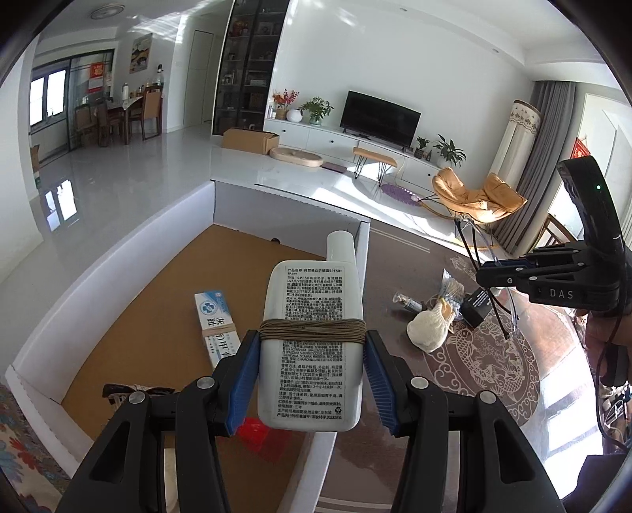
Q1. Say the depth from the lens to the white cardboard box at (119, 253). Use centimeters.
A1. ~24.3 cm.

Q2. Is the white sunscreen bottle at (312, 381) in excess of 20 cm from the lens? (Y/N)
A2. N.

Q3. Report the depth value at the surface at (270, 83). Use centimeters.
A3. ~228.5 cm.

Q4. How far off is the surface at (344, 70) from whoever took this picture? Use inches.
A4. ~83.6 in.

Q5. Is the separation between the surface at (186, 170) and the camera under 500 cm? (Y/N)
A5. Y.

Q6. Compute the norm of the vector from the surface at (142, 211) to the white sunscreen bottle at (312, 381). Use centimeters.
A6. ~195.2 cm.

